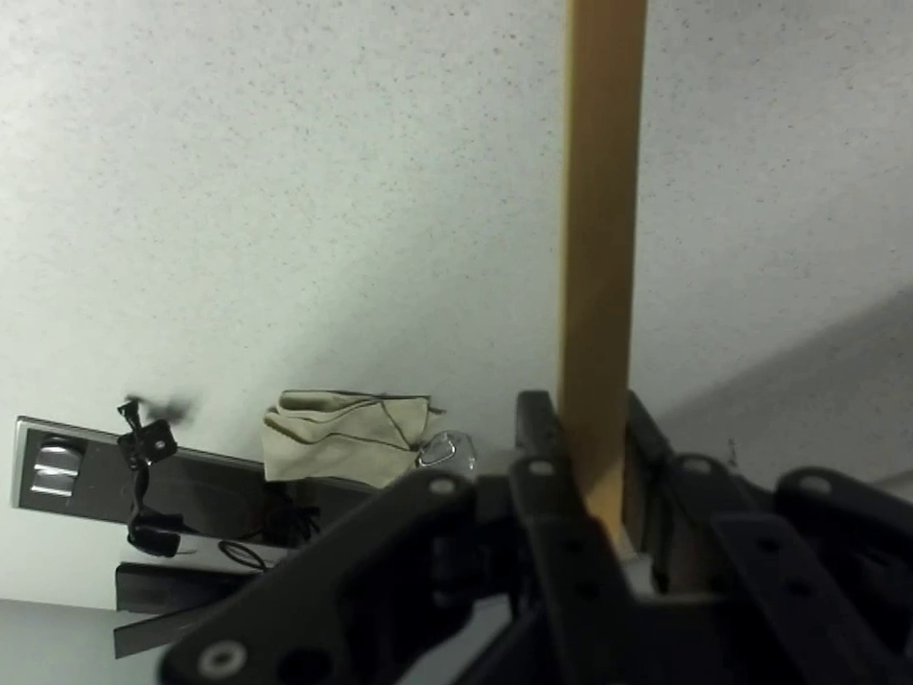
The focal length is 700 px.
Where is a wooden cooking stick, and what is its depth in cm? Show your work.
Pixel: (599, 222)
Endpoints: (561, 267), (633, 270)
Span in pixels = √((633 - 561)² + (270 - 267)²) = 72 px
Real span ≈ 1.4 cm
Depth = focal length · real span / span in pixels = 700 · 1.4 / 72 = 13.6 cm
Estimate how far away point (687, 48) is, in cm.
31.7
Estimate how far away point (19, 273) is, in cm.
46.6
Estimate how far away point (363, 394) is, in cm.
61.8
